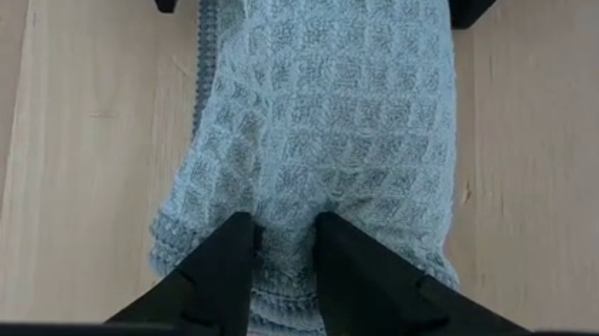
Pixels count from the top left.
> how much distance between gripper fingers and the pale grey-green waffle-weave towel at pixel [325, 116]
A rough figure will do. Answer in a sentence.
Right now, the pale grey-green waffle-weave towel at pixel [325, 116] is 3 centimeters from the gripper tips.
